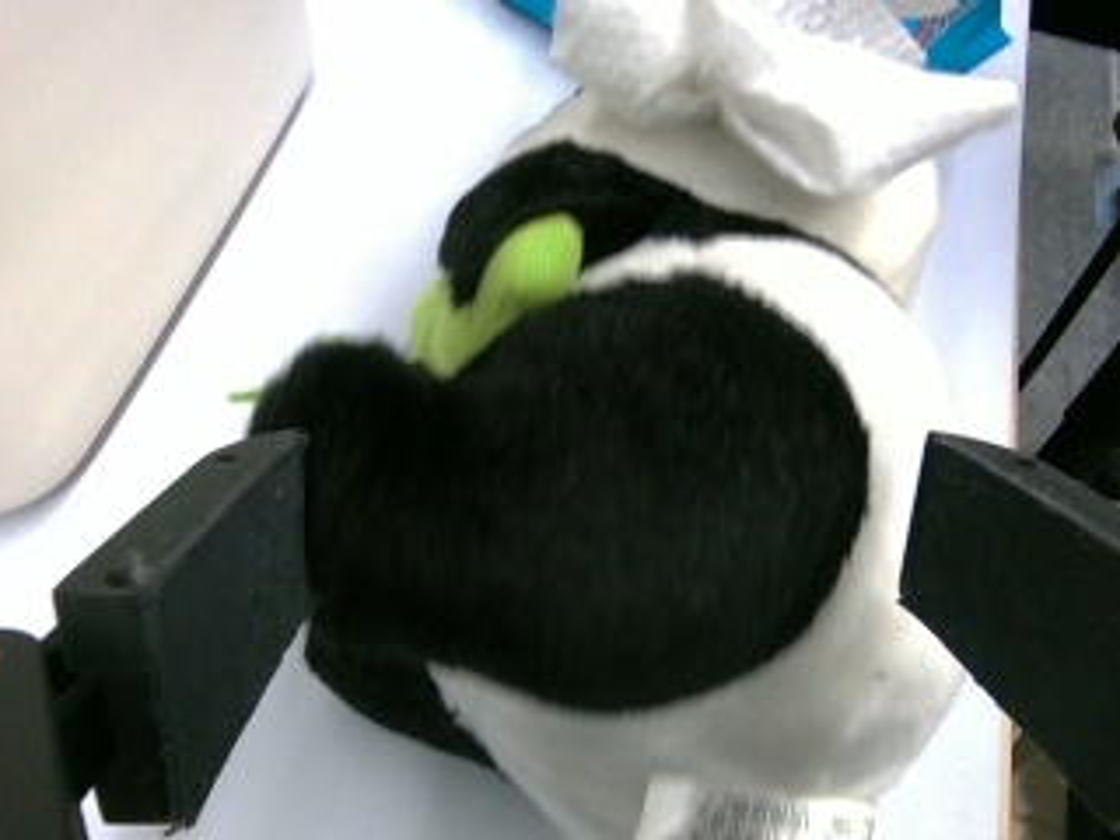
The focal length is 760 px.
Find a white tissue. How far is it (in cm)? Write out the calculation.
Location: (796, 68)
Edges: (603, 98), (1016, 98)
Size in the image = 1016 - 603 = 413 px
True size ≈ 7.6 cm
Distance from the camera = focal length * true size / size in the image = 760 * 7.6 / 413 = 14.0 cm
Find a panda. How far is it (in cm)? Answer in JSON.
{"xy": [761, 379], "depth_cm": 11.0}
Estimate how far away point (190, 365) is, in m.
0.27
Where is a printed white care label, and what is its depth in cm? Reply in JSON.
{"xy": [673, 799], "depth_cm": 12.0}
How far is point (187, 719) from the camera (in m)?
0.07
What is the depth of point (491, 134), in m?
0.33
